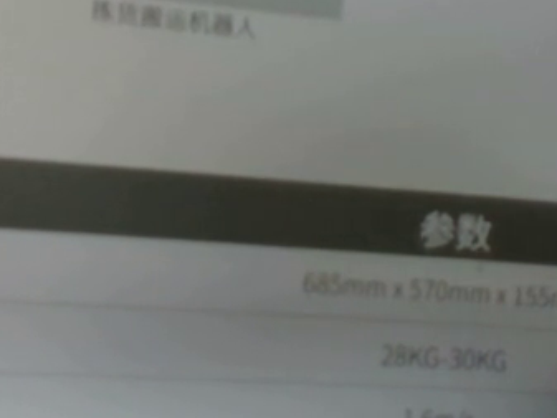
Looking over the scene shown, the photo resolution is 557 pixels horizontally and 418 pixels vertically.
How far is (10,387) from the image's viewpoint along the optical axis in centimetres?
10.7

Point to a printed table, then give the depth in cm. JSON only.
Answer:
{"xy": [286, 306], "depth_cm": 11.1}

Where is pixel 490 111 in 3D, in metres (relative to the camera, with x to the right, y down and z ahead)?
(0.024, -0.011, 0.114)

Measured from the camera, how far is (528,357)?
11.5 cm

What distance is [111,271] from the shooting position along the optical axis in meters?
0.109

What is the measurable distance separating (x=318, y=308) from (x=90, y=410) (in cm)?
2.7

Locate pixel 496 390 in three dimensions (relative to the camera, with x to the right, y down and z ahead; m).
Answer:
(0.025, 0.021, 0.114)

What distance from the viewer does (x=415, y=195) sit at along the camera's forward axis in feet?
0.371

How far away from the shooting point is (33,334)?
0.108 m

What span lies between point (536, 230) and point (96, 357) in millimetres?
51

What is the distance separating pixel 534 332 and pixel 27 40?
65mm

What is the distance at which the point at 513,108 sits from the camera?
0.115m

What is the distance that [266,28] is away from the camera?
111mm

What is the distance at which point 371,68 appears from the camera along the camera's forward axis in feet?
0.370

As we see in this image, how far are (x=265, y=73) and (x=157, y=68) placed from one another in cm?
1.2
